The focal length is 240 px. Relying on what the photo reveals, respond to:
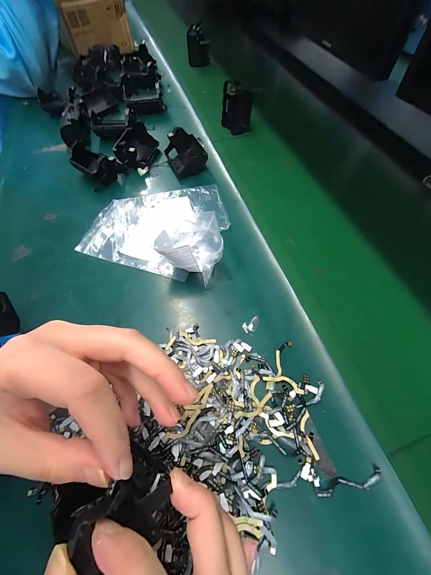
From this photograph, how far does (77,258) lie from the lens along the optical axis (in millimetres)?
307

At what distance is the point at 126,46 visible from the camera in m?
0.673

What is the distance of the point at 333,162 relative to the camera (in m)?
0.565

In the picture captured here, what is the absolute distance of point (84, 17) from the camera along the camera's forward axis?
22.88 inches

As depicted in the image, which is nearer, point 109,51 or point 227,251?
point 227,251

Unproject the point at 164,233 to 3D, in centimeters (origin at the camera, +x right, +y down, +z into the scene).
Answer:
(-5.5, -5.9, 26.4)

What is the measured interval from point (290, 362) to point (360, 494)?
0.105 metres

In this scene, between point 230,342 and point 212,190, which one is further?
point 212,190

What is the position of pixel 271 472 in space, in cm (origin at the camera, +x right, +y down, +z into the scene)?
(4.4, 14.5, 19.0)

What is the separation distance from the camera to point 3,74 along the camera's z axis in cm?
49.0

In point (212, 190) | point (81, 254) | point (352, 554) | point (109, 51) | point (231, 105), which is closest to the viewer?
point (352, 554)

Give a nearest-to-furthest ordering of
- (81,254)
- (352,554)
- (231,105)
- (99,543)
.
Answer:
(99,543), (352,554), (81,254), (231,105)

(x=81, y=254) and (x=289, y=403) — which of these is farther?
(x=81, y=254)

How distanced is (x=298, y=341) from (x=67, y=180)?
0.419 metres

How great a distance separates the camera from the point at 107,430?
10.6 centimetres

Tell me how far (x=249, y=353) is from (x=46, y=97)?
0.635 m

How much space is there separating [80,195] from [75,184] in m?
0.029

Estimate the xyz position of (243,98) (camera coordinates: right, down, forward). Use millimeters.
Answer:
(49, -334, 429)

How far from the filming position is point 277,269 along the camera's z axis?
0.281m

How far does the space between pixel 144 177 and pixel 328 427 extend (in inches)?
16.11

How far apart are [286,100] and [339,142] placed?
0.527 ft

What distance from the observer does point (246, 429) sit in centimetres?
20.0

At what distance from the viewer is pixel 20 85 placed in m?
0.512
